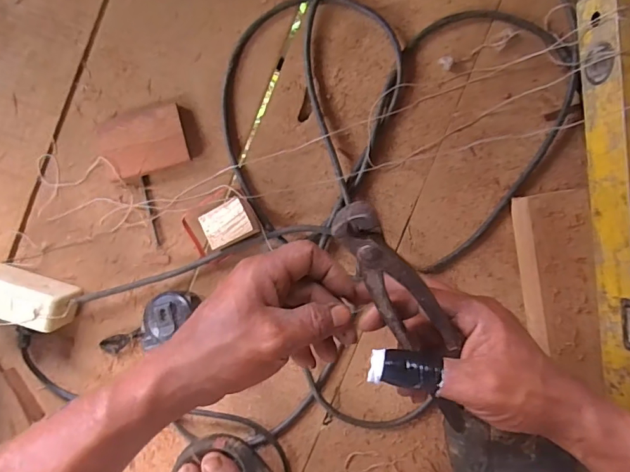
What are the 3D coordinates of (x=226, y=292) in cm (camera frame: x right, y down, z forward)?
(-5.7, 3.7, 29.5)

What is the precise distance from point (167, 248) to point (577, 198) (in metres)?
0.428

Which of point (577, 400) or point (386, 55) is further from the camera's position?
point (386, 55)

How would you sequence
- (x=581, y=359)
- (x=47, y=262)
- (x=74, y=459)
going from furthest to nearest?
(x=47, y=262), (x=581, y=359), (x=74, y=459)

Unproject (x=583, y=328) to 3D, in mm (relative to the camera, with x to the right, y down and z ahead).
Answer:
(267, 92, 453)

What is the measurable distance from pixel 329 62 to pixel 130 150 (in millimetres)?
231

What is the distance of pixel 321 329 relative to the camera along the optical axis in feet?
1.012

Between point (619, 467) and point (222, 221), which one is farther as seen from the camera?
point (222, 221)

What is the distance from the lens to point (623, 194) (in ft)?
1.319

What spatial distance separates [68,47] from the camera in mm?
492

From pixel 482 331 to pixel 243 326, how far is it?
15.3 centimetres

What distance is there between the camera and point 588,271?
44.8cm

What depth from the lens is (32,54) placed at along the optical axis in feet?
1.621

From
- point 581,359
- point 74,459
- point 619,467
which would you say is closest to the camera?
point 74,459

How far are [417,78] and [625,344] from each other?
0.327m

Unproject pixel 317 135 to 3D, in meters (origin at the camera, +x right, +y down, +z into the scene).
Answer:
(0.002, -0.108, 0.490)

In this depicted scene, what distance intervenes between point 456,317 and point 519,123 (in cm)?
27.4

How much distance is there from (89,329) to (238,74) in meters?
0.329

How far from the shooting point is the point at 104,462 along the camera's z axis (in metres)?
0.252

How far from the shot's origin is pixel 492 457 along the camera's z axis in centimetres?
44.5

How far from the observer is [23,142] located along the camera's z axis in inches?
19.77

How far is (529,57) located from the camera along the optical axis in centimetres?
46.9

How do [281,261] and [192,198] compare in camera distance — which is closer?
[281,261]
